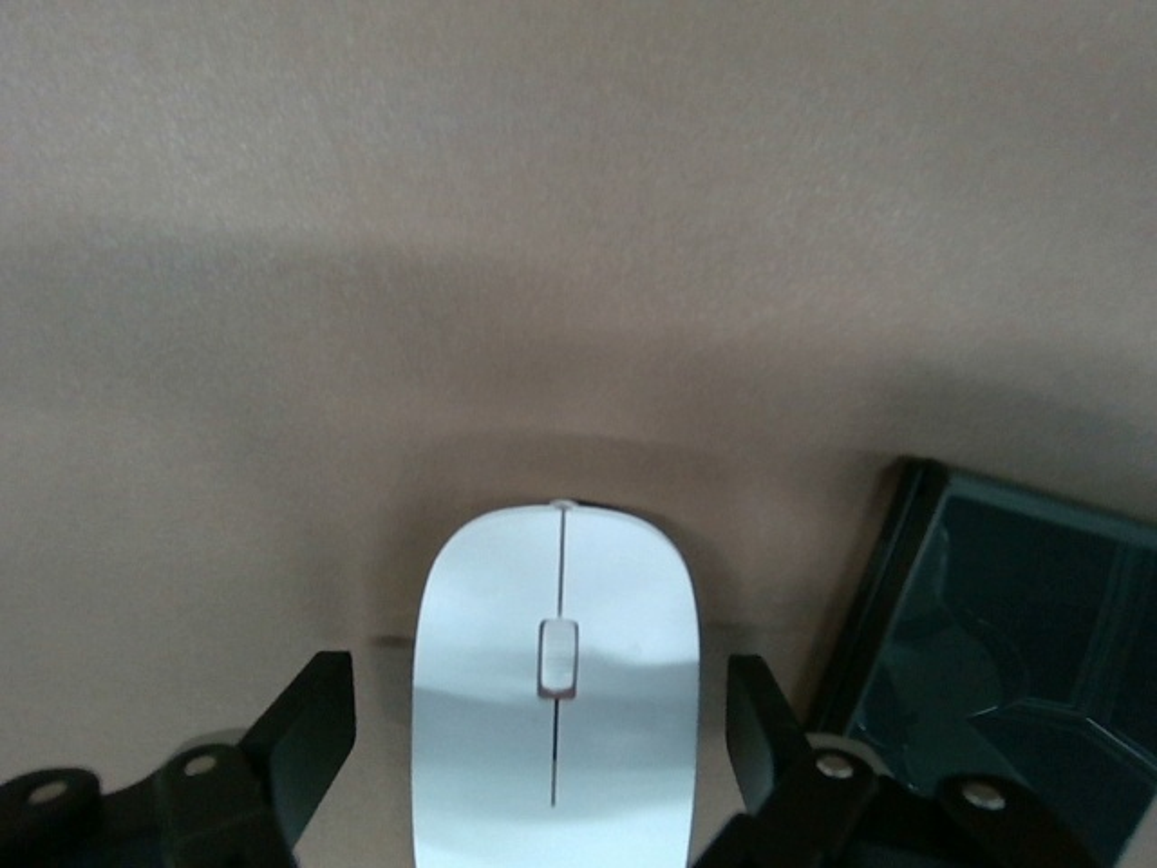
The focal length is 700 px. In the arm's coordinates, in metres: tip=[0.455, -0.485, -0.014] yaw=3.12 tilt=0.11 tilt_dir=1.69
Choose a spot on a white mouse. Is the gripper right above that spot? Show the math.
White mouse: pixel (557, 697)
Where the gripper would land: (540, 706)
Gap right in the picture: about 0.006 m
Gap up in the picture: about 0.021 m
Picture right, in the arm's axes = (cos(yaw), sin(yaw)) = (cos(3.12), sin(3.12)) = (-1.000, 0.022)
Picture up, in the arm's axes = (-sin(yaw), cos(yaw)) = (-0.022, -1.000)
Move = gap right * picture right + gap up * picture up = 0.006 * (-1.000, 0.022) + 0.021 * (-0.022, -1.000) = (-0.006, -0.021) m
Target = tip + move = (0.455, -0.485) + (-0.006, -0.021) = (0.449, -0.506) m
Length of the move = sqrt((-0.006)^2 + (-0.021)^2) = 0.022 m
Lined up (within 0.02 m)? 0.022 >= 0.02, so no
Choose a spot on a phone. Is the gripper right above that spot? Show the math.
Phone: pixel (1015, 653)
Where the gripper would land: (540, 706)
Gap right in the picture: about 0.099 m
Gap up in the picture: about 0.021 m
Picture right, in the arm's axes = (cos(yaw), sin(yaw)) = (cos(3.12), sin(3.12)) = (-1.000, 0.022)
Picture up, in the arm's axes = (-sin(yaw), cos(yaw)) = (-0.022, -1.000)
Move = gap right * picture right + gap up * picture up = 0.099 * (-1.000, 0.022) + 0.021 * (-0.022, -1.000) = (-0.099, -0.019) m
Target = tip + move = (0.455, -0.485) + (-0.099, -0.019) = (0.356, -0.504) m
Length of the move = sqrt((-0.099)^2 + (-0.019)^2) = 0.101 m
Lined up (within 0.02 m)? 0.101 >= 0.02, so no
